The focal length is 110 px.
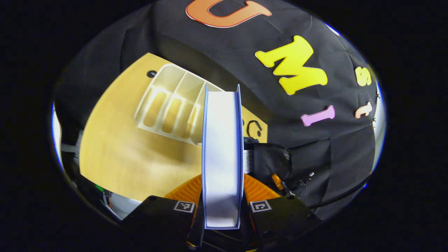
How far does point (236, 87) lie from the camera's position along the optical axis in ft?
1.93

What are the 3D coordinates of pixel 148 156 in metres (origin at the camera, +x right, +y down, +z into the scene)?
(-0.293, 0.127, 0.348)

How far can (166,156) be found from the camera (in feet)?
1.31

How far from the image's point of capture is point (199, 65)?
47.0 cm

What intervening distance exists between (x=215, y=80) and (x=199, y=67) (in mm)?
132

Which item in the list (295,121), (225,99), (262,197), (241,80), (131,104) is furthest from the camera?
(295,121)

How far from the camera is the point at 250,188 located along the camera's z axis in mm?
101

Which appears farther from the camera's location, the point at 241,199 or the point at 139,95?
the point at 139,95

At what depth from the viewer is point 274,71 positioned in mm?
412

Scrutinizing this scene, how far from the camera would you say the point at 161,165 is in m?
0.37

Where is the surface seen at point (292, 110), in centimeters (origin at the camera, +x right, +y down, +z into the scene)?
(46.9, -13.0, 63.8)

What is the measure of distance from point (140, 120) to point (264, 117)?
2.658ft

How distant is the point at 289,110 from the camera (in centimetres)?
64.6

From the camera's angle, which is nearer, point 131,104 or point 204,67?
point 131,104

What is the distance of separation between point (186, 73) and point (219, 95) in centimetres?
28.1

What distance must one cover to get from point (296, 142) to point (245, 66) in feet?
2.59

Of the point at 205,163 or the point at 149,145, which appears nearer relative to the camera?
the point at 205,163

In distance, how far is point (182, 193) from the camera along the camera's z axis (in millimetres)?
89

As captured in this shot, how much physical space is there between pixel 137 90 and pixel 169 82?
15.9 centimetres

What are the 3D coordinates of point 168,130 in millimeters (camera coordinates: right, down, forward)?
(-231, 18, 422)

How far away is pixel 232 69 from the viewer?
18.30 inches

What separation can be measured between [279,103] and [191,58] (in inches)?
22.92

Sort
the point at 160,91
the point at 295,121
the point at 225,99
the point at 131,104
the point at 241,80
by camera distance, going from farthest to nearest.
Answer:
the point at 295,121, the point at 241,80, the point at 160,91, the point at 131,104, the point at 225,99
